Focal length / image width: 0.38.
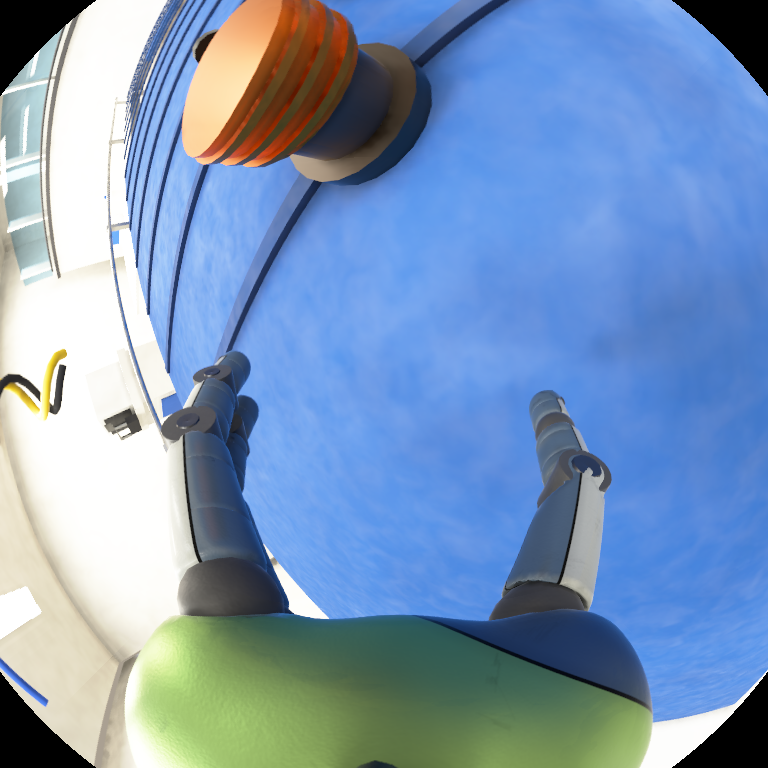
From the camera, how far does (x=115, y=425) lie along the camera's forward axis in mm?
1454

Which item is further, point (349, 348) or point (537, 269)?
point (349, 348)

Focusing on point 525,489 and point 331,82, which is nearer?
point 331,82

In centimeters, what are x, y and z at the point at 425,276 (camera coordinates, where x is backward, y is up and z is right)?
(-21.4, 8.4, 3.2)

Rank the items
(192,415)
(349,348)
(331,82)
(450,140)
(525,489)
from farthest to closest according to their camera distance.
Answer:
(349,348), (525,489), (450,140), (331,82), (192,415)

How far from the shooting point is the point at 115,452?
276.7 centimetres

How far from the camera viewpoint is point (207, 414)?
0.071 m

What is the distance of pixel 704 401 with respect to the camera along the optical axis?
110 mm

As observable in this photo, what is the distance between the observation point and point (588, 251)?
0.138 metres

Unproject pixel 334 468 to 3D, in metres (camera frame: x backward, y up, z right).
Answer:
(-0.385, -0.117, -0.069)

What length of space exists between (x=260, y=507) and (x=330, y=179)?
77.9cm

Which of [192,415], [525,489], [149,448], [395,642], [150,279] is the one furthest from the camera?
[149,448]

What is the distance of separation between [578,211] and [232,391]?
21.5 centimetres

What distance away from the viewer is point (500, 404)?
214mm

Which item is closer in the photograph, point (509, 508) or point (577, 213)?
point (577, 213)

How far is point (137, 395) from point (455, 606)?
211.2 cm

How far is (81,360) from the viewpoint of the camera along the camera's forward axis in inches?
107.75

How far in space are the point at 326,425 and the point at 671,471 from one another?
1.211 feet

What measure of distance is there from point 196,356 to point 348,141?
631 millimetres

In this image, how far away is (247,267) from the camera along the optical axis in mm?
352

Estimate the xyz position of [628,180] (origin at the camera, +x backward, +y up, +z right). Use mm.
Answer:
(-101, 127, 152)

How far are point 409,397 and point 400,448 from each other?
6.3 centimetres

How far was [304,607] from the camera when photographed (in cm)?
217.7
